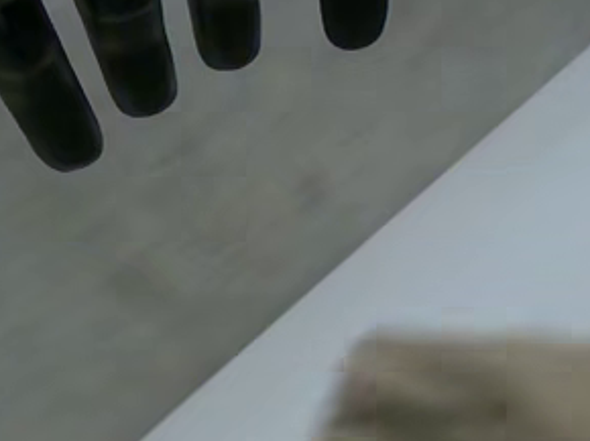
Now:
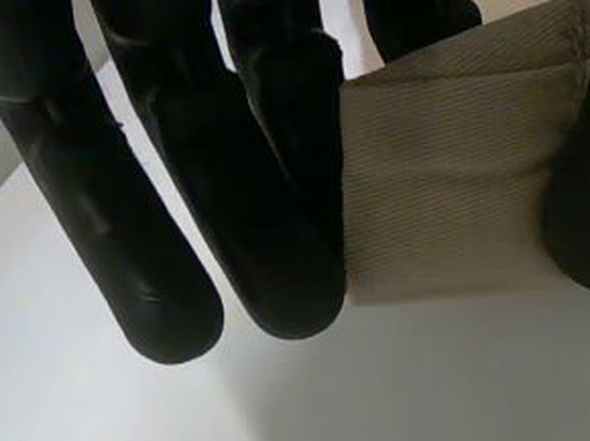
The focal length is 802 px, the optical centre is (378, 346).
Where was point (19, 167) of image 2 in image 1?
out of view
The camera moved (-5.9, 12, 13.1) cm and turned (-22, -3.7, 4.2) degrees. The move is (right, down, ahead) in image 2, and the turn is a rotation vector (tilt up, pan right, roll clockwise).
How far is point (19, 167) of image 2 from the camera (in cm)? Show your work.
Match in image 1: out of view, so can't triangulate
Depth ≈ 51.4 cm
